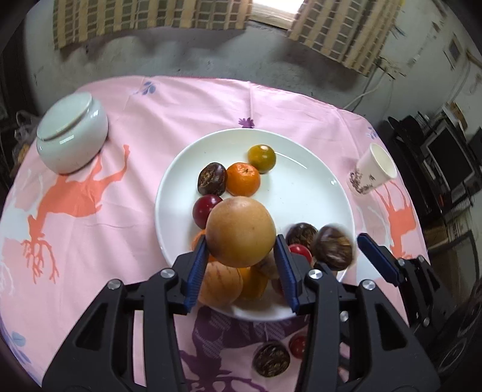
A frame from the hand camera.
1. To get the dark wrinkled fruit at (211, 180) sharp after focusing on the large tan round fruit at (240, 226), would the focus have to move closer in?
A) no
B) yes
A
2. Suppose a cable pulls the dark wrinkled fruit at (211, 180) and the large tan round fruit at (240, 226) toward the lens at the same speed. Does the dark wrinkled fruit at (211, 180) arrive first?
A) yes
B) no
B
